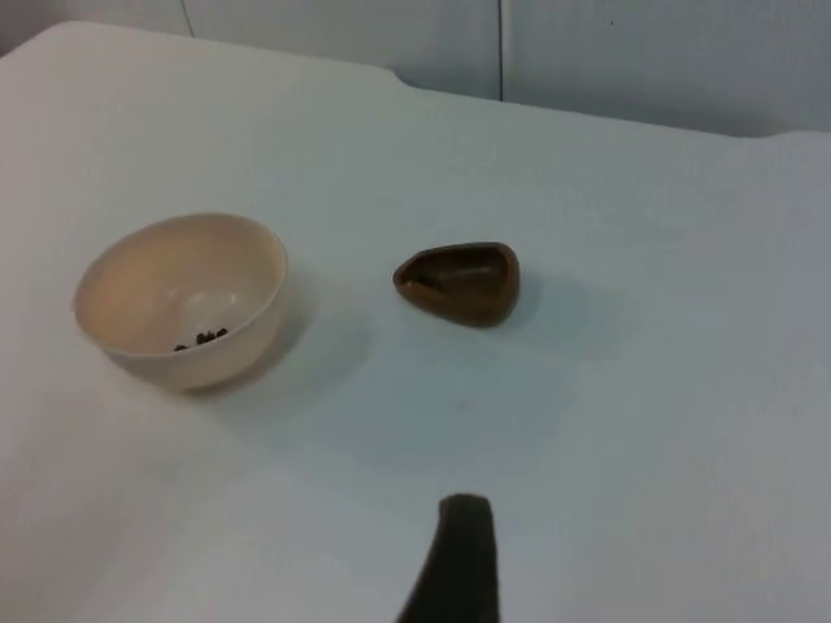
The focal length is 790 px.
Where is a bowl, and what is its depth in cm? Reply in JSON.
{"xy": [191, 275], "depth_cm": 60.8}
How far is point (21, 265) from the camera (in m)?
0.683
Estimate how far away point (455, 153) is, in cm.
74.1
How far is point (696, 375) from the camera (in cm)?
52.9
